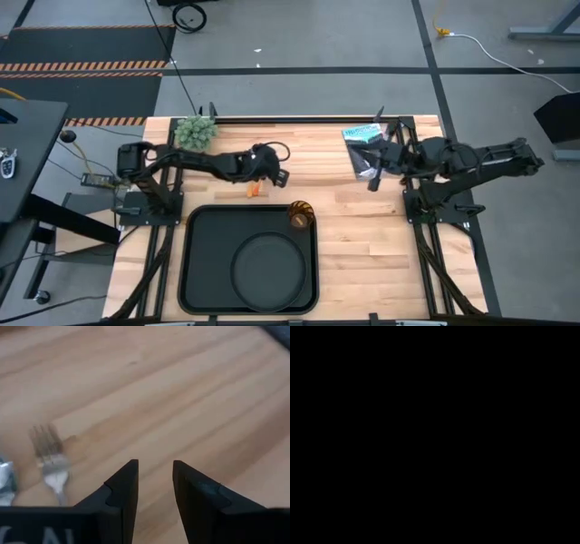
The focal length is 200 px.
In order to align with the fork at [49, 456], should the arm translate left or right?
Left
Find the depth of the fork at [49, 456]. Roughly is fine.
174 millimeters
